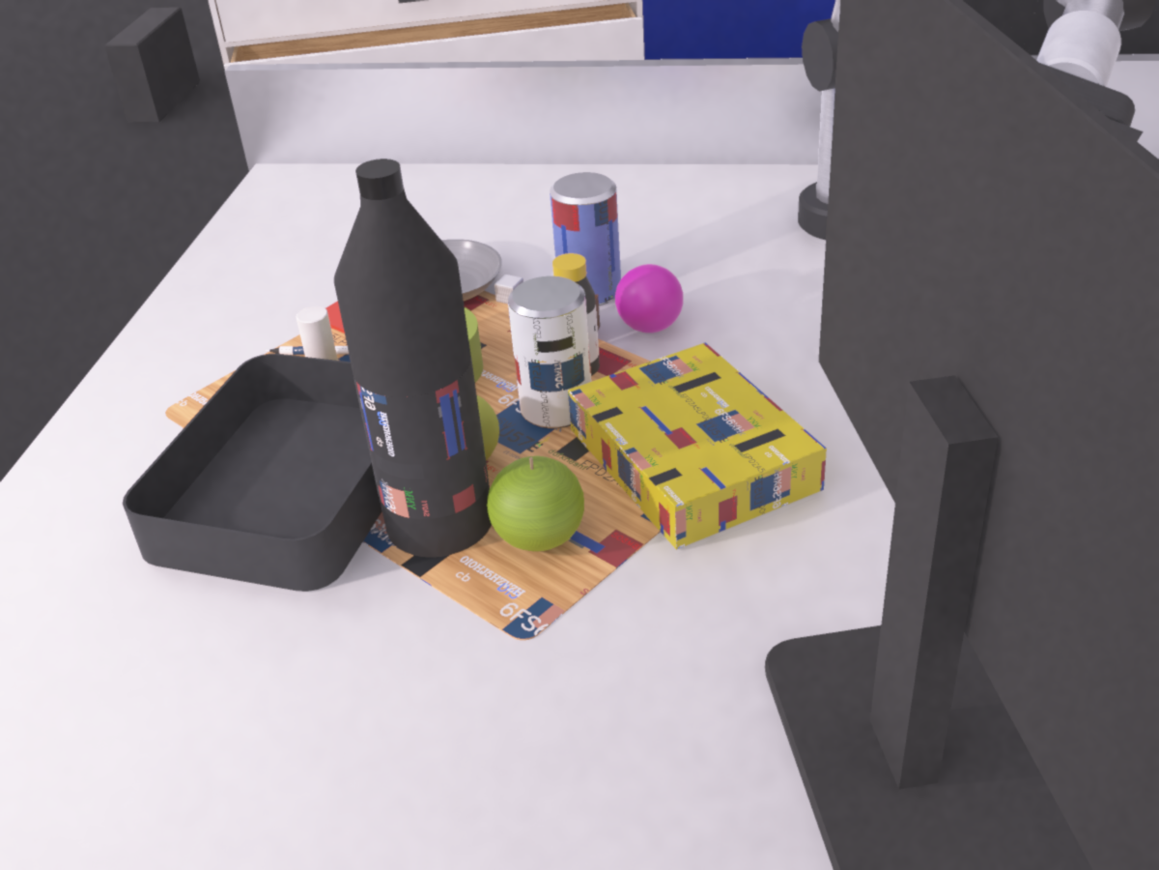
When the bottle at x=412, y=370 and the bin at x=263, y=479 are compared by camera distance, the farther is the bin.
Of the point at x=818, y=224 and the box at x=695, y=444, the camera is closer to the box at x=695, y=444.
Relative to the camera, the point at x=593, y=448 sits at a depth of 106.2 cm.
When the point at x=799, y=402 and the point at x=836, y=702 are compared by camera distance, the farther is the point at x=799, y=402.
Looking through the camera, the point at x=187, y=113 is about 364.5 cm away.
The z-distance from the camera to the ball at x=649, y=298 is 117.6 cm.
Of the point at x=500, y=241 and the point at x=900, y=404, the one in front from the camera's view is the point at x=900, y=404.
